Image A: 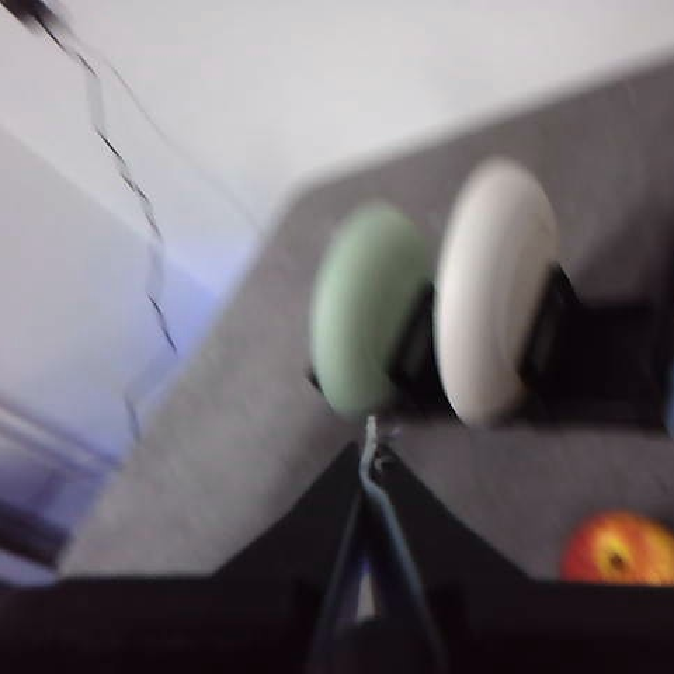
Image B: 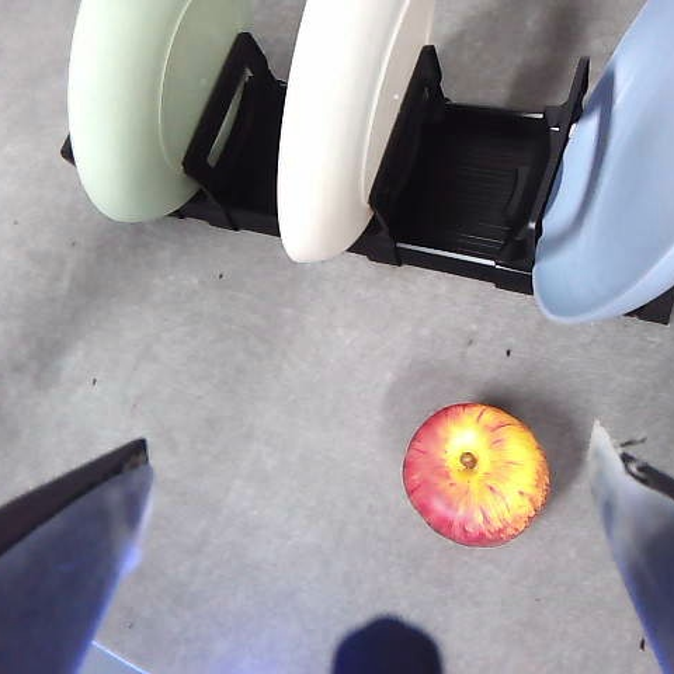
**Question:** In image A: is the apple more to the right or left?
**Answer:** Right.

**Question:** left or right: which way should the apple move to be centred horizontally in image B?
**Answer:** Left.

